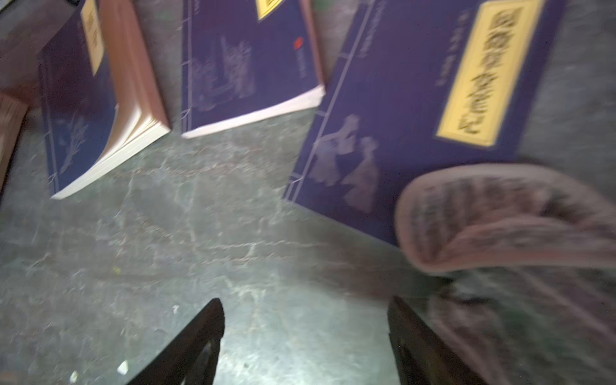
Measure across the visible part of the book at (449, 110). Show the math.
Real span ≈ 13.5 cm
Edges: (336, 65), (519, 139)
Span in the image = sqrt((519 - 336)^2 + (139 - 65)^2) = 197 px
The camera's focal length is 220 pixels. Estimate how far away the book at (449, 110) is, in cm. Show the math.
Depth = focal length * real span / span in the image = 220 * 13.5 / 197 = 15.1 cm
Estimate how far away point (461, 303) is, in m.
0.120
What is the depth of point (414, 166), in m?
0.152
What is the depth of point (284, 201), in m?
0.174
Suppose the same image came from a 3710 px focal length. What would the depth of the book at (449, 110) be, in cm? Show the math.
Depth = focal length * real span / span in the image = 3710 * 13.5 / 197 = 254.2 cm
